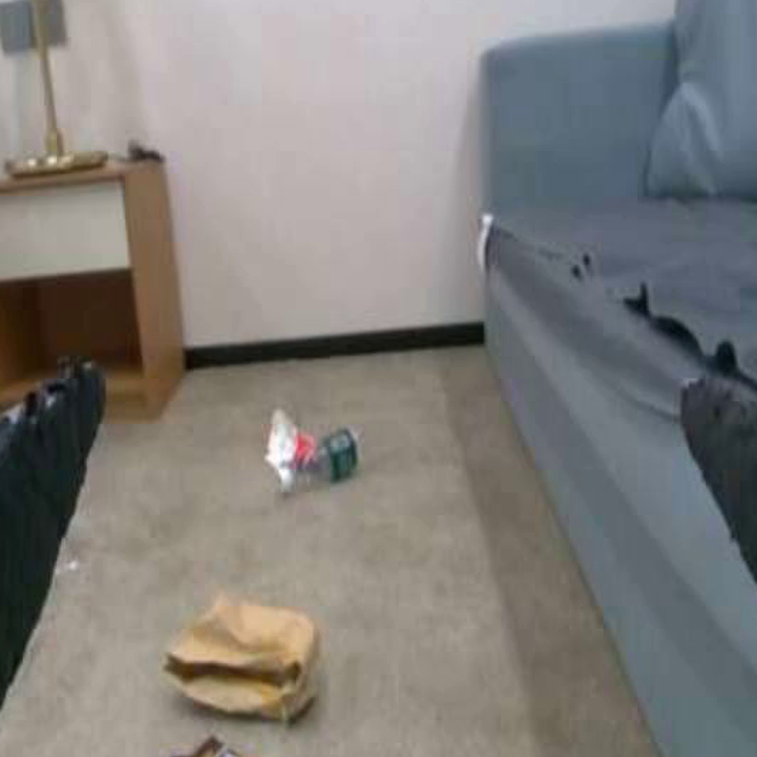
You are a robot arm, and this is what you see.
Input: Camera-to-paper bag at pixel (242, 658) range?
Output: 0.807 m
Input: How long is the paper bag at pixel (242, 658) please?
Output: 0.173 m
